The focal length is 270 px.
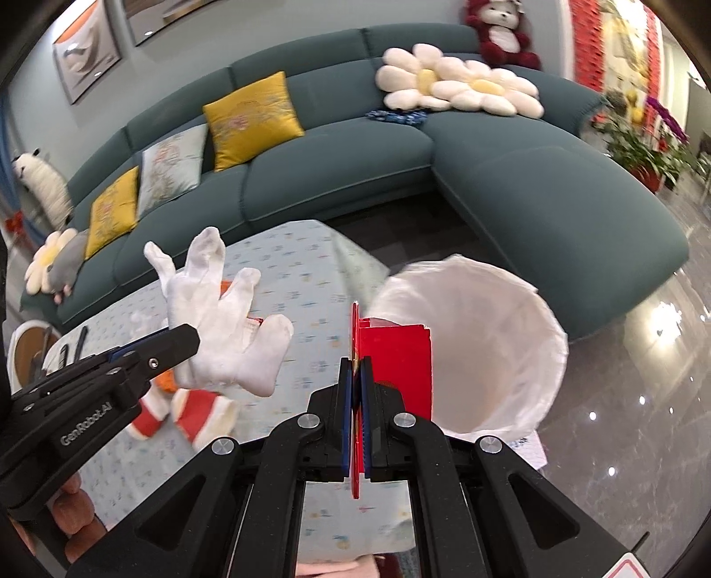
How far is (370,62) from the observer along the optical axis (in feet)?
3.347

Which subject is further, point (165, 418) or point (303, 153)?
point (303, 153)

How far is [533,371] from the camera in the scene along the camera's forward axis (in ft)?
0.928

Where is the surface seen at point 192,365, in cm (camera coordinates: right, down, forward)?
(-9.4, 3.8, 13.5)

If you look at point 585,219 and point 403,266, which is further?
point 403,266

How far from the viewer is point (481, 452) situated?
2.51 inches

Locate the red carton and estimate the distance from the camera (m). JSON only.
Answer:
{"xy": [400, 356], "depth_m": 0.153}

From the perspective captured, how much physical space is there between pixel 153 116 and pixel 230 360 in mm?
1666

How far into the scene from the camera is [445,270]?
14.68 inches

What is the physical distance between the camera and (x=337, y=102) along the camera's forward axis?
3.507 feet

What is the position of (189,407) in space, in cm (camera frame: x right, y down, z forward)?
(-22.2, 14.3, 29.8)

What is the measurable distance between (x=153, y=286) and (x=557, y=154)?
118.3cm

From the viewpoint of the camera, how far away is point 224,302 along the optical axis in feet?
0.509

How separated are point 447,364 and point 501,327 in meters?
0.131

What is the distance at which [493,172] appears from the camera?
2.015ft

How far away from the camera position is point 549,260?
45.2cm

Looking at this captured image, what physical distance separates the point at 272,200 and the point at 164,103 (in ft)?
3.460

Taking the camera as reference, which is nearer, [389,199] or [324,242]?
[324,242]

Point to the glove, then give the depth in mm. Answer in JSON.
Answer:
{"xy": [213, 311], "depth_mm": 150}
